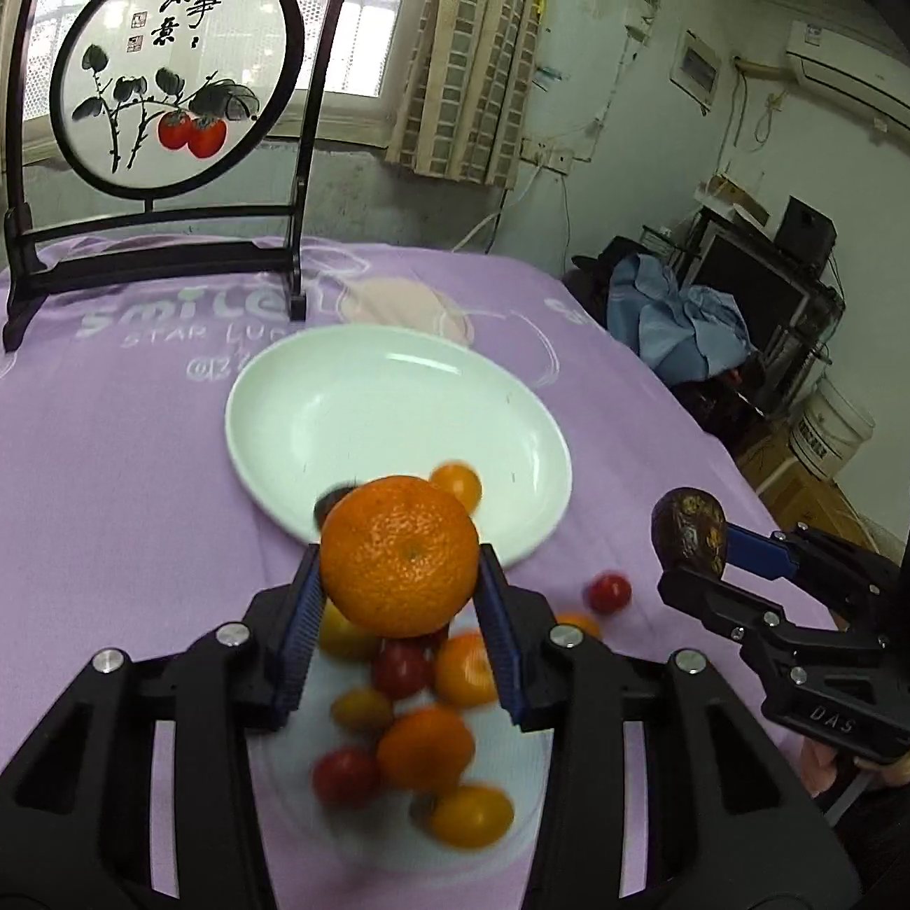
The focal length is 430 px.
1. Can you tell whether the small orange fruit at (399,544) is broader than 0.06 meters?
no
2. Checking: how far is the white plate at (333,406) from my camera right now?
0.338 meters
